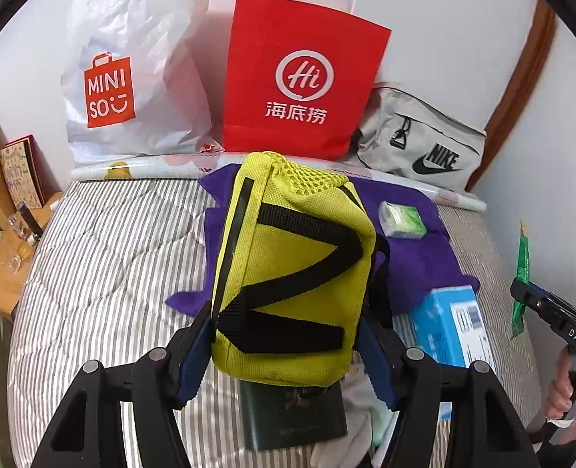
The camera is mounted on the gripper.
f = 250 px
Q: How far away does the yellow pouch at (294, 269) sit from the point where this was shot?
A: 9.0 centimeters.
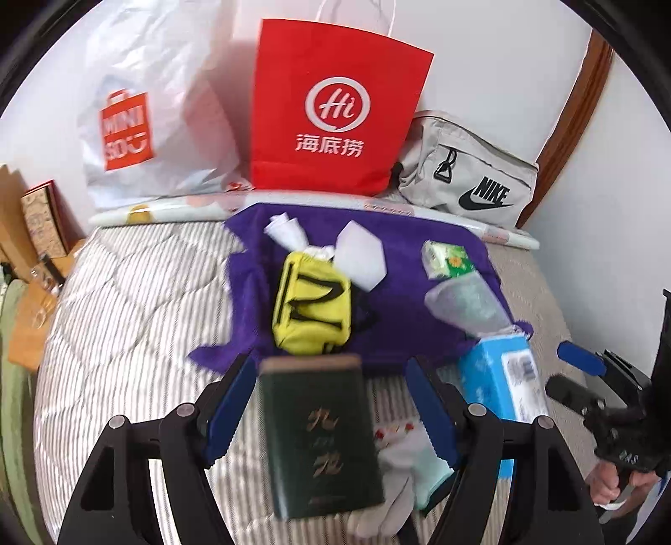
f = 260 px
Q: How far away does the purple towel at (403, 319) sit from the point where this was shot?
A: 29.4 centimeters.
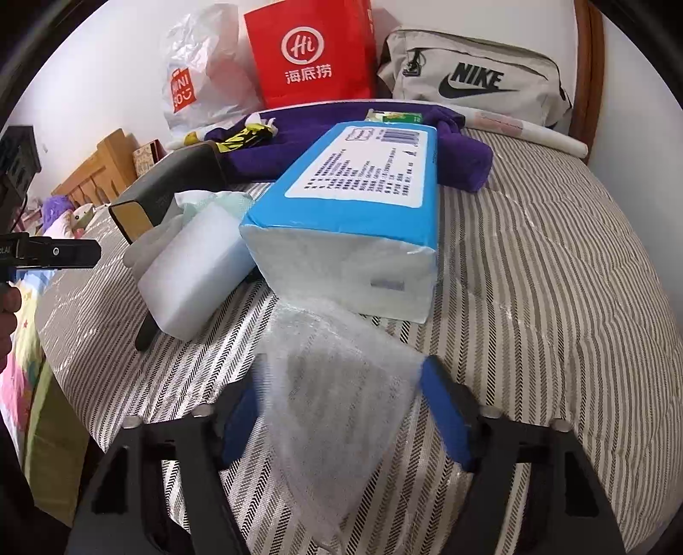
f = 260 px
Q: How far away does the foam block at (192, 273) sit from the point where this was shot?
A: 13.1 centimeters.
